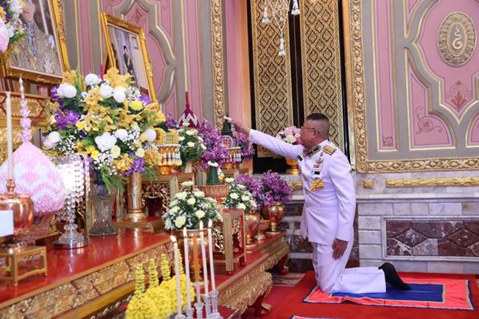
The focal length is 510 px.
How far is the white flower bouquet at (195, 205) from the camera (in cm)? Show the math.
Opposite edges: (162, 216), (221, 216)
Physical span ≈ 35.9 cm
Span in the image = 221 − 162 = 59 px
Depth = focal length × physical span / span in the image = 510 × 35.9 / 59 = 310.3 cm
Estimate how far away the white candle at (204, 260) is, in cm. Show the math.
Opposite edges: (202, 222), (206, 298)
Physical span ≈ 23.4 cm
Span in the image = √((206 − 202)² + (298 − 222)²) = 76 px
Depth = focal length × physical span / span in the image = 510 × 23.4 / 76 = 157.0 cm
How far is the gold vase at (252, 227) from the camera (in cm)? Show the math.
Opposite edges: (251, 212), (253, 247)
Physical span ≈ 29.6 cm
Span in the image = √((253 − 251)² + (247 − 212)²) = 35 px
Depth = focal length × physical span / span in the image = 510 × 29.6 / 35 = 431.3 cm
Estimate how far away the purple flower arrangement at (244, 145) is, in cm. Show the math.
Opposite edges: (240, 132), (250, 159)
Physical span ≈ 27.9 cm
Span in the image = √((250 − 240)² + (159 − 132)²) = 29 px
Depth = focal length × physical span / span in the image = 510 × 27.9 / 29 = 490.7 cm
